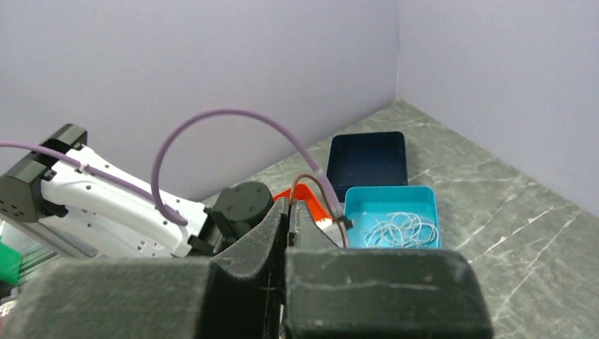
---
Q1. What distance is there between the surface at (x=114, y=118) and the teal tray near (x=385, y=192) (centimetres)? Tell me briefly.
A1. Best guess: 60.8 centimeters.

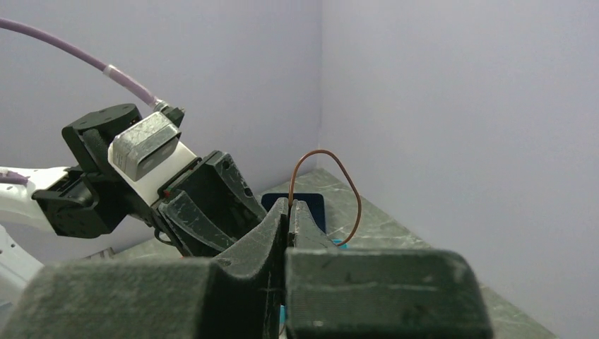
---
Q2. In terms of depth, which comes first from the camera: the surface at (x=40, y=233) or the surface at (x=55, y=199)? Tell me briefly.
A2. the surface at (x=55, y=199)

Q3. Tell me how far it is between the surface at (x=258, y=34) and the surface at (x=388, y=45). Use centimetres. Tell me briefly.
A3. Somewhere around 33.4 centimeters.

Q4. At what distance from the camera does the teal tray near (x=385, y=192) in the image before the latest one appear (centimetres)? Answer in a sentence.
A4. I'd say 67.4 centimeters.

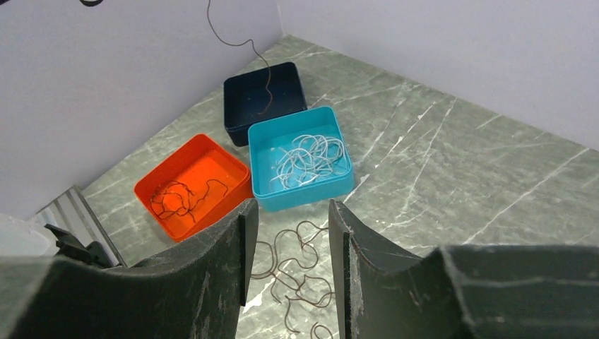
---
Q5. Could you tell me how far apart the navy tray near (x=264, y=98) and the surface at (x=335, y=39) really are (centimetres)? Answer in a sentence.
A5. It comes to 25.0 centimeters.

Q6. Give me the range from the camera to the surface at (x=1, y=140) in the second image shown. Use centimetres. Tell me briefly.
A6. Roughly 58.3 centimeters from the viewpoint.

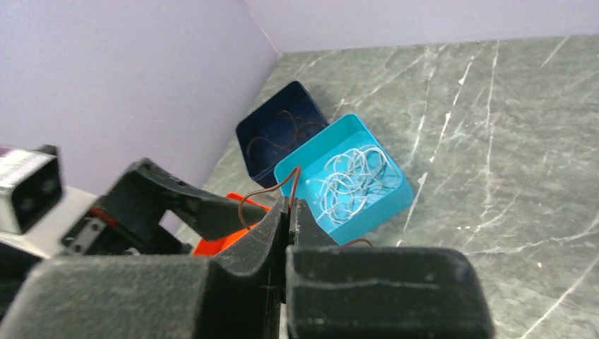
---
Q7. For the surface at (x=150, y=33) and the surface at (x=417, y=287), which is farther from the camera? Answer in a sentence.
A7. The surface at (x=150, y=33), it's more distant.

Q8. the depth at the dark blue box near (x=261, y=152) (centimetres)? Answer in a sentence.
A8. That's 70.3 centimeters.

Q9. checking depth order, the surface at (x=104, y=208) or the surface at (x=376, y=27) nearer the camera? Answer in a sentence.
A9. That's the surface at (x=104, y=208).

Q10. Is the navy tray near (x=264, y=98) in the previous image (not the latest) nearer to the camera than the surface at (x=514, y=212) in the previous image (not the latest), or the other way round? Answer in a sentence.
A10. The nearer one is the surface at (x=514, y=212) in the previous image (not the latest).

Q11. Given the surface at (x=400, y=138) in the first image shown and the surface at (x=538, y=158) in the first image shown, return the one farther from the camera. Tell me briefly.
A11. the surface at (x=400, y=138) in the first image shown

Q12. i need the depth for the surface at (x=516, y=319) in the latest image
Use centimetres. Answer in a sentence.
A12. The camera is 33.8 centimeters from the surface at (x=516, y=319) in the latest image.

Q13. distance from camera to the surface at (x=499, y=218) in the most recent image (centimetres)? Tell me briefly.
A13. Roughly 39.4 centimeters from the viewpoint.

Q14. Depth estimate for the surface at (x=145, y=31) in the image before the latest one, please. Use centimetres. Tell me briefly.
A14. Maybe 66.9 centimeters.

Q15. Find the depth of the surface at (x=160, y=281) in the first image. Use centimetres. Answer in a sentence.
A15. That's 3.2 centimeters.

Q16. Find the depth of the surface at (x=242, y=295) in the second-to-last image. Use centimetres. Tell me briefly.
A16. Roughly 11.4 centimeters from the viewpoint.

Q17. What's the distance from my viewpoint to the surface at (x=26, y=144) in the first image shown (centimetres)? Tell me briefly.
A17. Roughly 34.8 centimeters.

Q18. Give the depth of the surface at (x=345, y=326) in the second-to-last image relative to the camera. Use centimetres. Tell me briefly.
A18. Somewhere near 9.3 centimeters.

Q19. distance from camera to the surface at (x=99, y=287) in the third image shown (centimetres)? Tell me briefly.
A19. Around 4.0 centimeters.

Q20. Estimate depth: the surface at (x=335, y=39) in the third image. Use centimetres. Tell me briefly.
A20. Roughly 81.2 centimeters from the viewpoint.

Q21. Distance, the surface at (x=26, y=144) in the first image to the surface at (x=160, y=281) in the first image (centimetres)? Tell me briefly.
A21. ~44.1 centimeters

